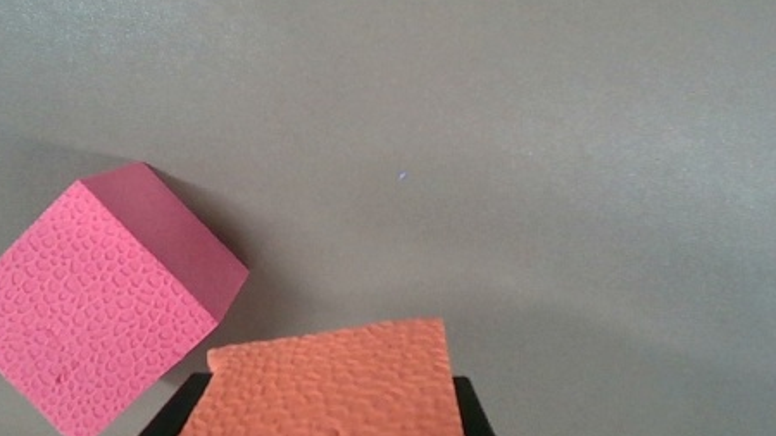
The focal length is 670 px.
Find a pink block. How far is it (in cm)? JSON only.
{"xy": [90, 309], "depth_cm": 19.8}
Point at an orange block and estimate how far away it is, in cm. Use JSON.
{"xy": [331, 431], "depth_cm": 11.7}
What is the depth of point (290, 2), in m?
0.249
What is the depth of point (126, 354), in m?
0.200
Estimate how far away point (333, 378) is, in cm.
13.2
